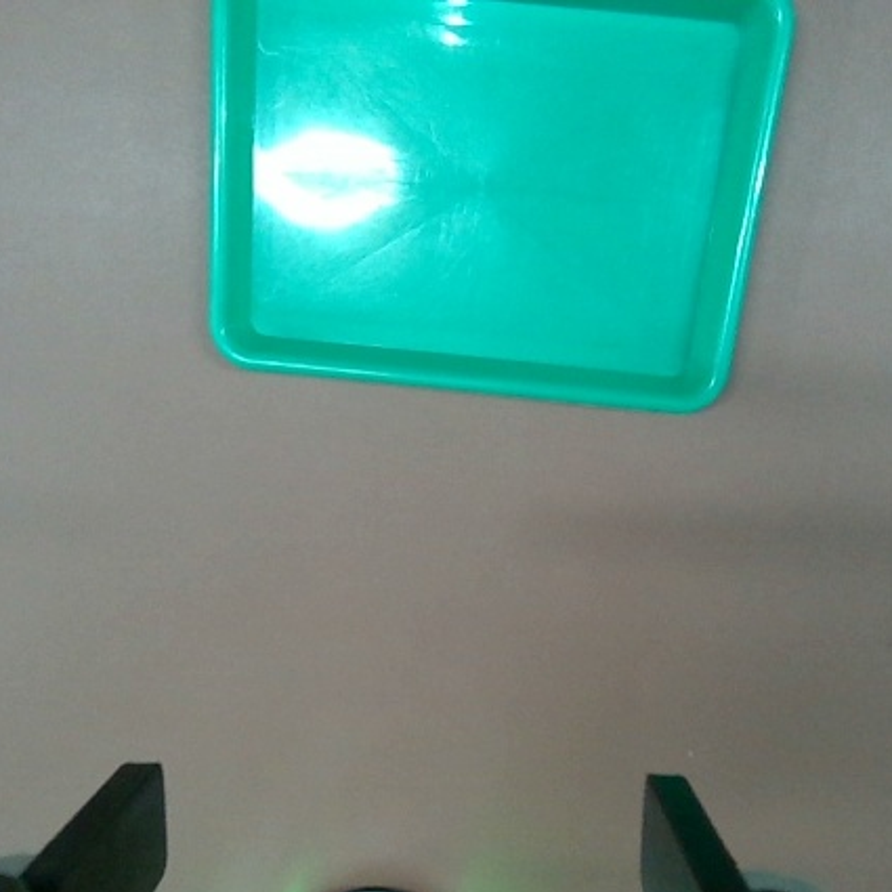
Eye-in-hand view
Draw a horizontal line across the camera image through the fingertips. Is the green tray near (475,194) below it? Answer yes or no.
No.
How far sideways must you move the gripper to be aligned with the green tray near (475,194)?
From here, 0.9 in to the right.
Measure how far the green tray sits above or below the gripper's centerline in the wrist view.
Around 9.2 in up, I think.
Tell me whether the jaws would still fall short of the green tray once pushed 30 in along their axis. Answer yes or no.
No
